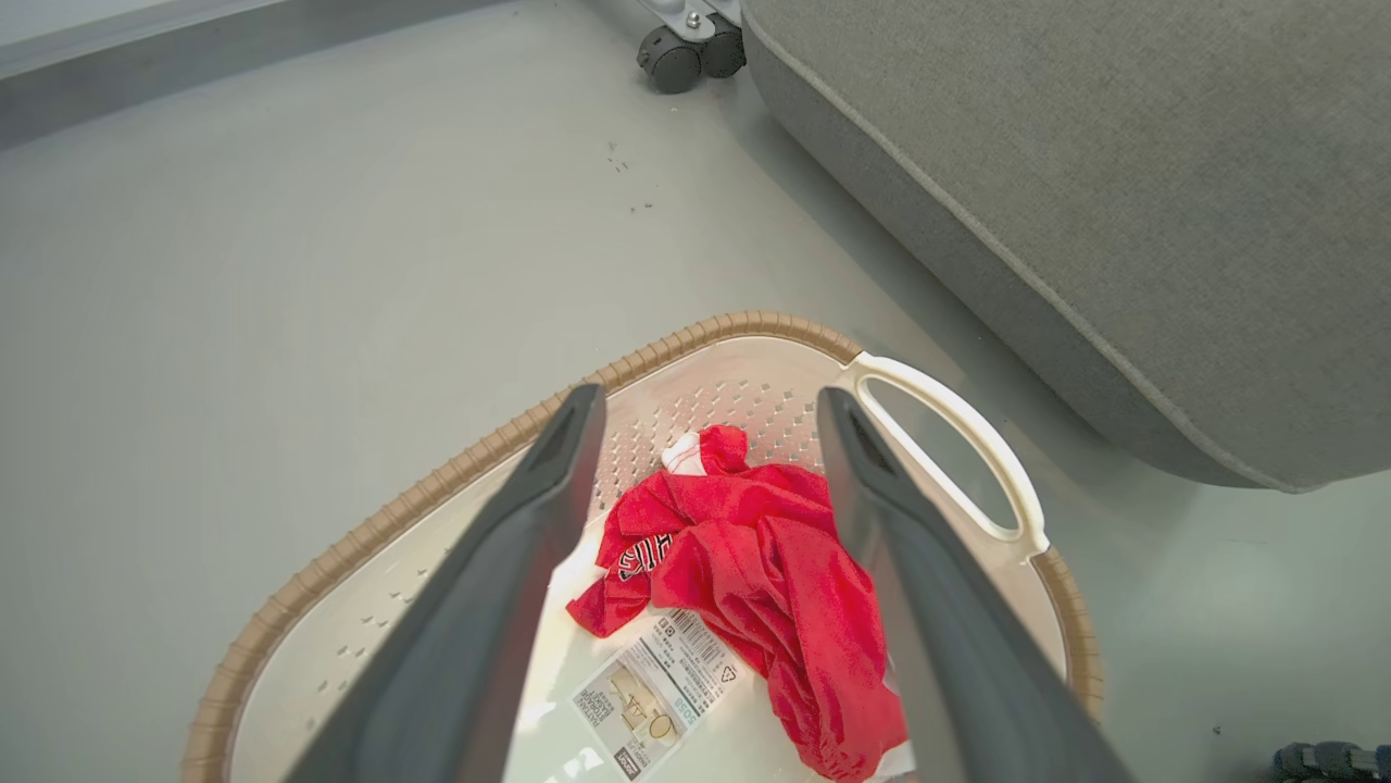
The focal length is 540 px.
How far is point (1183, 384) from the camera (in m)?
0.312
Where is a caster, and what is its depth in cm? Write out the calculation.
Location: (668, 58)
Edge pixels: (640, 45), (695, 80)
Apparent span = √((695 - 640)² + (80 - 45)²) = 65 px
Actual span ≈ 6.2 cm
Distance = focal length × actual span / apparent span = 540 × 6.2 / 65 = 51.5 cm
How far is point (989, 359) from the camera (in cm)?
46.3
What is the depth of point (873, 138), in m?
0.393
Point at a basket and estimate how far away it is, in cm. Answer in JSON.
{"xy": [741, 368], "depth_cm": 27.4}
